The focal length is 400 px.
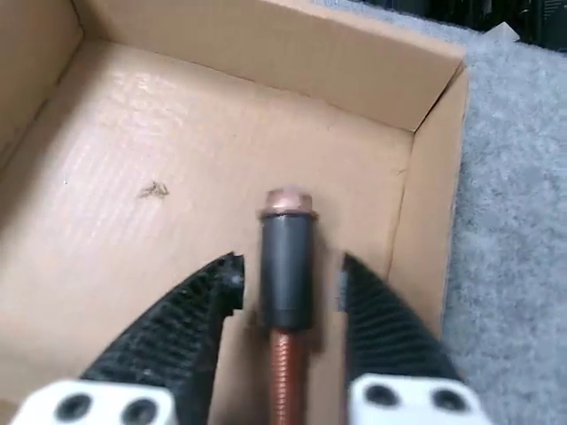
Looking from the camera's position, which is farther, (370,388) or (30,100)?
(30,100)

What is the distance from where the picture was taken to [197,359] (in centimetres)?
8.7

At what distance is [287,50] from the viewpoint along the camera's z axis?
153 mm

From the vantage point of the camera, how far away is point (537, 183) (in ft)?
0.514

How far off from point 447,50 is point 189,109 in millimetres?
98

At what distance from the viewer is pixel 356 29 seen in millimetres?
137

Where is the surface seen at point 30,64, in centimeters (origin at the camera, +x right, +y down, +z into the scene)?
(-9.4, -5.4, 15.4)

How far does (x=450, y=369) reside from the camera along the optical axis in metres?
0.089

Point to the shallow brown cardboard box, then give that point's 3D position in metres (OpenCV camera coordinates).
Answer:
(266, 44), at (-0.005, -0.061, 0.153)

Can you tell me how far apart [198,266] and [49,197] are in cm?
6.2

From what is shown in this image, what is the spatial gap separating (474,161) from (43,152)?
0.553 feet

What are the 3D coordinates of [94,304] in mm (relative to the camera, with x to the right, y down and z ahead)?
(-62, 33, 138)

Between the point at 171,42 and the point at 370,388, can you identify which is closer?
the point at 370,388

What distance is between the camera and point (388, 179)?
16.0 centimetres

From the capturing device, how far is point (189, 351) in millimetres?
88

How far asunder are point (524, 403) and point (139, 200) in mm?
150

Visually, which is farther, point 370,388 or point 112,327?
point 112,327

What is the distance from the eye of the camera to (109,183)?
0.503 ft
